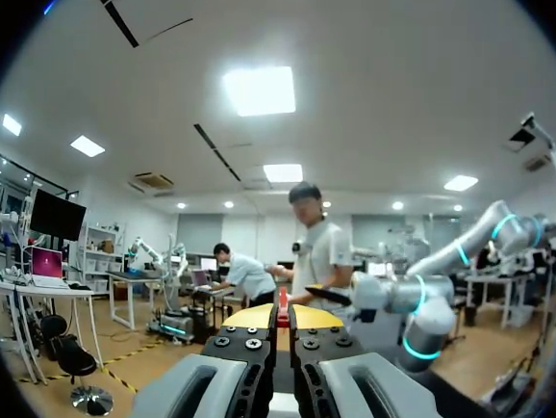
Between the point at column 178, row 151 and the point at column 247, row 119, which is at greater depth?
point at column 178, row 151
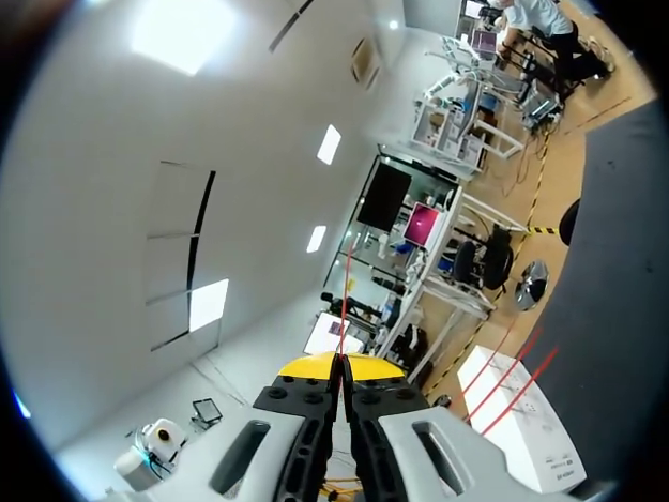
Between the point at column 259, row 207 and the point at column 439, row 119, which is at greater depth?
point at column 439, row 119
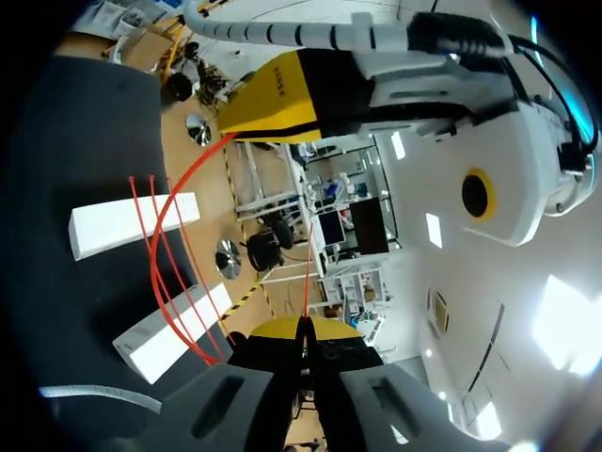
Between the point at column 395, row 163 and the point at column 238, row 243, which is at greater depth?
point at column 395, row 163
